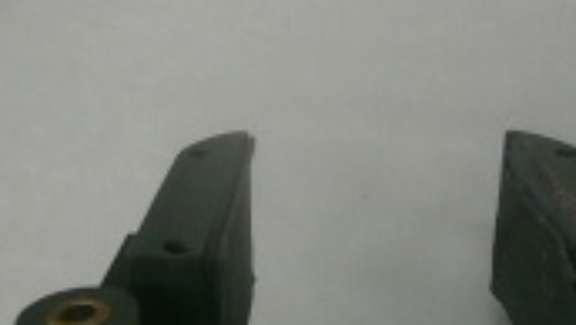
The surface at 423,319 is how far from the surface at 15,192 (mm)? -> 111 millimetres.
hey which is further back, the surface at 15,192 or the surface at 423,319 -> The surface at 15,192.
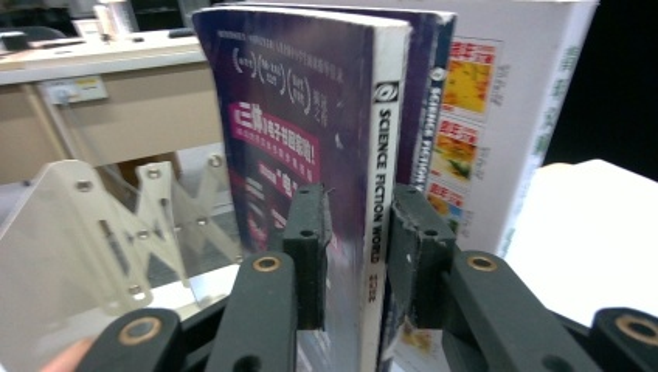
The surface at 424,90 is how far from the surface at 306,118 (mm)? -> 54 millimetres.
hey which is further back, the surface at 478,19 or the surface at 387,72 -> The surface at 478,19.
